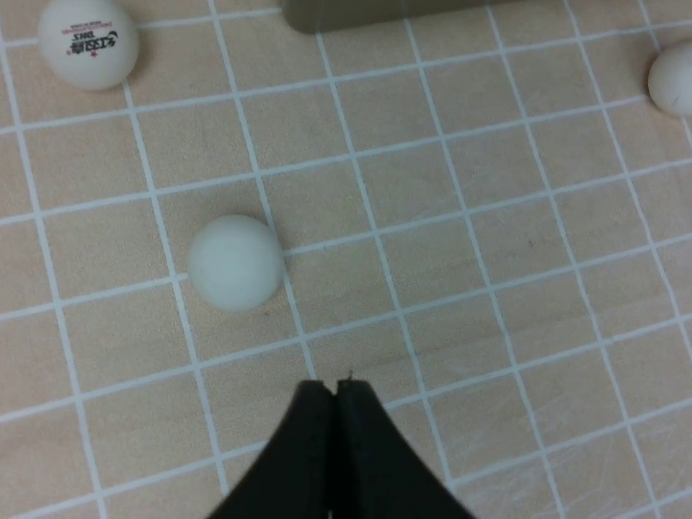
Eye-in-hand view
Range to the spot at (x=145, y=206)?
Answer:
0.284 meters.
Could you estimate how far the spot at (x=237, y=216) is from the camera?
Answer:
0.267 meters.
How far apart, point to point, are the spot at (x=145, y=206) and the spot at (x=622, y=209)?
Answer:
0.241 meters.
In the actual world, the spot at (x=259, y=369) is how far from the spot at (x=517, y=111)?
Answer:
0.189 meters.
